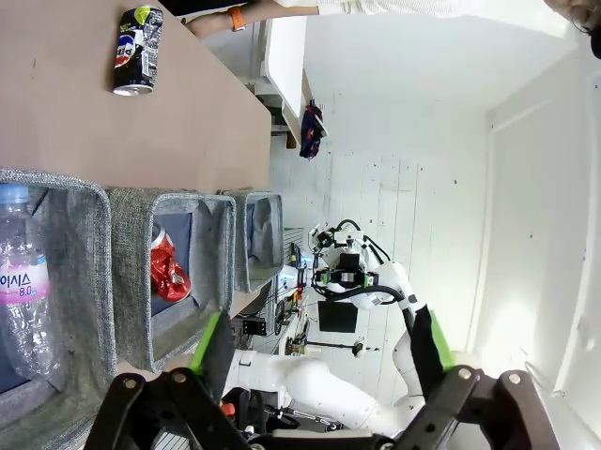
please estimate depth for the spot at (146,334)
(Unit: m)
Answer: The spot at (146,334) sits about 0.34 meters away.
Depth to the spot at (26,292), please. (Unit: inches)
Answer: It's roughly 8 inches from the lens.
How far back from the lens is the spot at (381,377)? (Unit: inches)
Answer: 146 inches.
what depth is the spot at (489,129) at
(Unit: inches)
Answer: 131 inches.
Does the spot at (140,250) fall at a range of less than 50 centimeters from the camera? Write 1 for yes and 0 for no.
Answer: 1
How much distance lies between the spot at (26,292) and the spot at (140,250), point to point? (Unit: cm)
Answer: Close to 14 centimeters.
